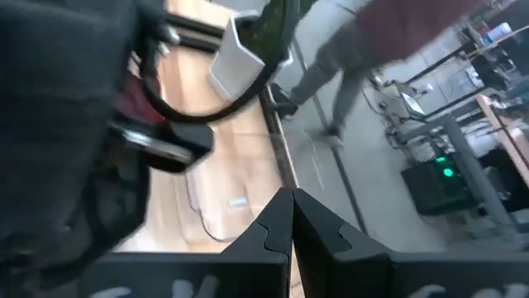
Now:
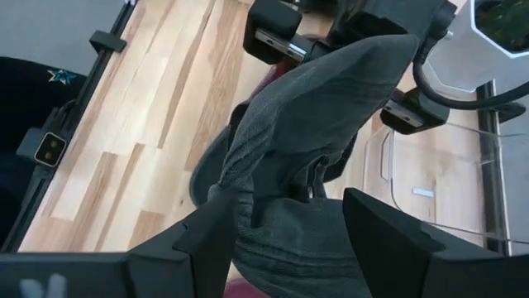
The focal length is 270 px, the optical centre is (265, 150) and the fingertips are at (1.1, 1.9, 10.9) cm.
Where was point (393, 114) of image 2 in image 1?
[153, 153]
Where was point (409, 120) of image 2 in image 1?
[174, 156]
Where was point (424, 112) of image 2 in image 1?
[186, 142]
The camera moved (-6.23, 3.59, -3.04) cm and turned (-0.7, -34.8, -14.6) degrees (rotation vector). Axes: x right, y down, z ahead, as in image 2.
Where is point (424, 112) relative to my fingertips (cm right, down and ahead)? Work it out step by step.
Same point in image 1: (186, 142)
Lens distortion: small
Corrected for the turn = (186, 142) rotated by (0.7, 34.8, 14.6) degrees = (359, 140)
Shift in x = 359 - 424 = -65 px
Pixels from centre = 359 - 265 = 94 px
Depth = (focal length * move right - pixels from centre * move ahead) / shift = (270 * (-6.23) - 94 * (-3.04)) / (-65) = (-1682.1 - (-285.76)) / (-65) = -1396.34 / (-65) = 21.5 cm
Right of the camera = (x - centre x) * depth / focal length = (424 - 265) * 21.5 / 270 = 12.7 cm
Down from the camera = (y - centre y) * depth / focal length = (112 - 150) * 21.5 / 270 = -3.0 cm
From the fingertips = (right, down, depth) - fingertips = (12.7, -3.0, 21.5) - (1.1, 1.9, 10.9) = (11.6, -4.9, 10.6) cm
Would closing now pinch that exact spot? no
